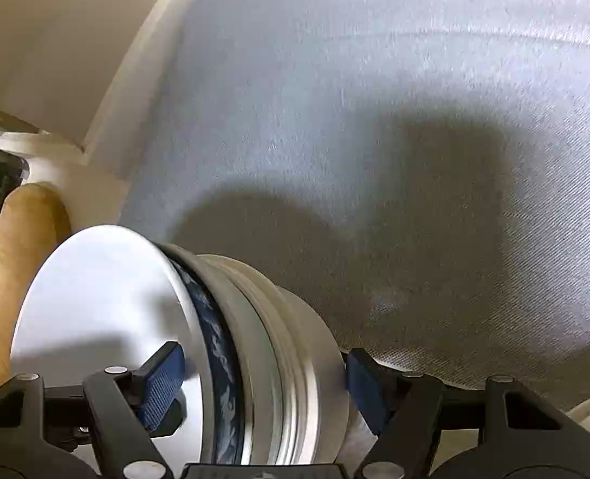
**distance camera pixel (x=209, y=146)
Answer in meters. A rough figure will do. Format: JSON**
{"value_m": 0.30}

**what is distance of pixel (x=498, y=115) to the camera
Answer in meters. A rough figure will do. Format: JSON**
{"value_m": 0.21}

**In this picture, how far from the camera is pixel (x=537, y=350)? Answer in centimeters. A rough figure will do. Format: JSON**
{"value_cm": 17}

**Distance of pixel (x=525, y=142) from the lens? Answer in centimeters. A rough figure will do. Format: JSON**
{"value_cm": 20}

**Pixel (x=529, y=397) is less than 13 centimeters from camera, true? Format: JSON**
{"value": true}

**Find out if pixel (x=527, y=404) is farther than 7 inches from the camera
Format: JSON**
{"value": false}

